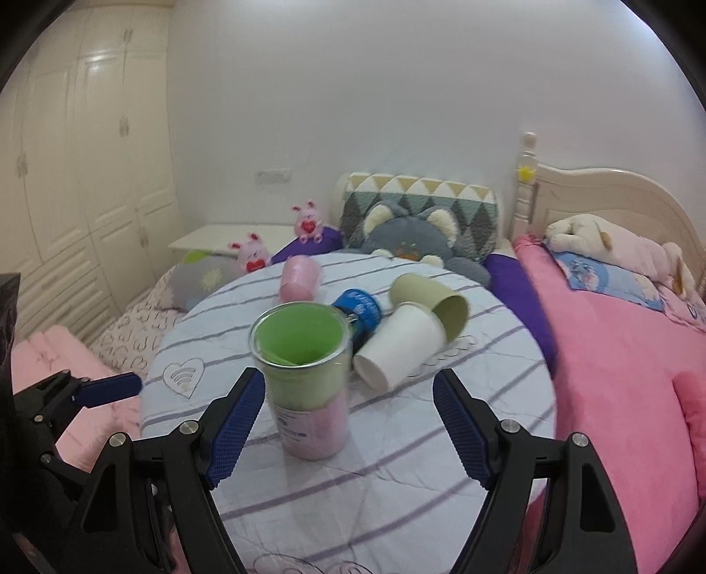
1 inch of clearance, enough for the white cup @ (413, 335)?
[A] Yes
[B] No

B

Which lies at a shorter distance from the camera: the pink cup @ (300, 284) or the white cup @ (413, 335)?
[A] the white cup
[B] the pink cup

A

how long the white cup @ (413, 335) is?
[A] 9 inches
[B] 4 inches

B

